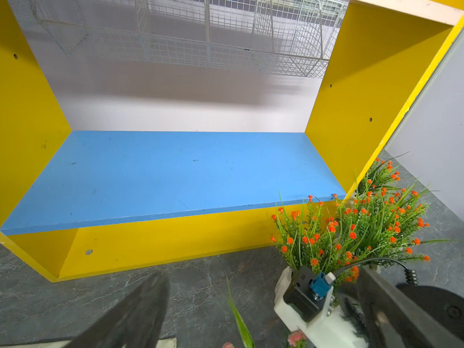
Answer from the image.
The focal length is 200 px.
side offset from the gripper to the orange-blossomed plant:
Right 6.9 inches
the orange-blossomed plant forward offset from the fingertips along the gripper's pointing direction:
6.9 inches
